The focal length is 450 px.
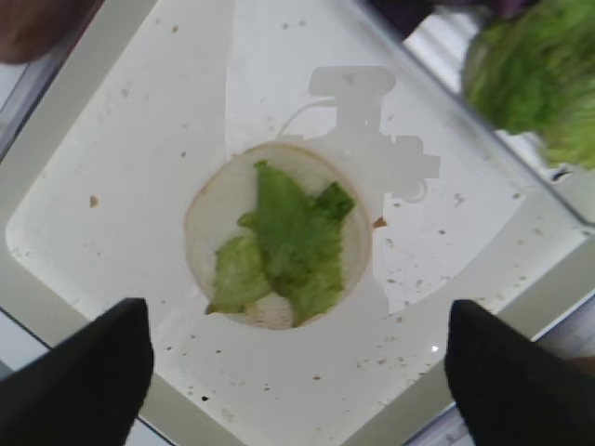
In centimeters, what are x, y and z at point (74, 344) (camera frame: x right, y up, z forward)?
(-4.5, -2.7, 9.2)

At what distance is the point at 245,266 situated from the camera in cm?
22.7

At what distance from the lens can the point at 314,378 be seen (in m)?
0.27

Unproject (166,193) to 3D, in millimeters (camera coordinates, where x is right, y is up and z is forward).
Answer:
(-72, 8, 244)

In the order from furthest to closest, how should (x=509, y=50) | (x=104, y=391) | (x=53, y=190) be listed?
1. (x=53, y=190)
2. (x=509, y=50)
3. (x=104, y=391)

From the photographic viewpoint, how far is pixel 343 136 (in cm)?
22.6

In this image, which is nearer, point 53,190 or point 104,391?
point 104,391

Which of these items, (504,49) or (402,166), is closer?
(504,49)

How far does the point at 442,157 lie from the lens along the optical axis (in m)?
0.22

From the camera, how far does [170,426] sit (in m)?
0.27

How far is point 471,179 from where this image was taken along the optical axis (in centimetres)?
22.5

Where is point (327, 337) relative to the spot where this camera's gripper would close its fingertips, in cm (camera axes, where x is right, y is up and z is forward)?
(1.6, -4.0, 13.8)

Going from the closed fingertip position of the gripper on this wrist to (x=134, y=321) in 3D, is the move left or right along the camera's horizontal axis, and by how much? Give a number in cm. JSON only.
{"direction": "left", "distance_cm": 3.9}

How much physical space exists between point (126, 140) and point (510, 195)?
0.20 metres

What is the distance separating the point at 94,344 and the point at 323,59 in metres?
0.17

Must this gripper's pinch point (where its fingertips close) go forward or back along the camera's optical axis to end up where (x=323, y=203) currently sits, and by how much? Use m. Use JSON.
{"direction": "forward", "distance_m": 0.098}

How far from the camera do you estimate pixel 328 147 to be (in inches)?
8.98

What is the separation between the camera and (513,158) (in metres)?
0.22

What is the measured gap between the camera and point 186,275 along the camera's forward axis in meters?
0.26

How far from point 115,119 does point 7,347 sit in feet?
0.55

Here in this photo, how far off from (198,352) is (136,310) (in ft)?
0.57

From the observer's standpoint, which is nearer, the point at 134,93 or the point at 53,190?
the point at 134,93

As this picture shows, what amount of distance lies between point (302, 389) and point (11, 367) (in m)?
0.19

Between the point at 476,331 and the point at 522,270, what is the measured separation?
0.503ft

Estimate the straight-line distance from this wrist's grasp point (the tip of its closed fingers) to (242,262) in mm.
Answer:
112

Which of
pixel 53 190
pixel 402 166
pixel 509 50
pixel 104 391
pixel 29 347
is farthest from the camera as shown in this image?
pixel 29 347

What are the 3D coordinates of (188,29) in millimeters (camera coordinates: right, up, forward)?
(-54, 87, 221)
